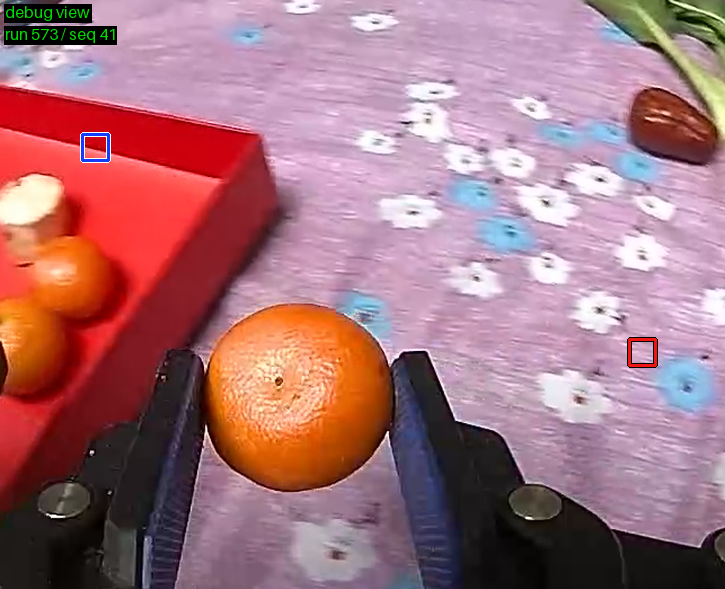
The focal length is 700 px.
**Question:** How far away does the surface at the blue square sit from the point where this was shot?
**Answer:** Roughly 317 mm

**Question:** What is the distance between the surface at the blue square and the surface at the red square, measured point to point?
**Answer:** Roughly 264 mm

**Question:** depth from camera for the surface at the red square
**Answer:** Roughly 242 mm

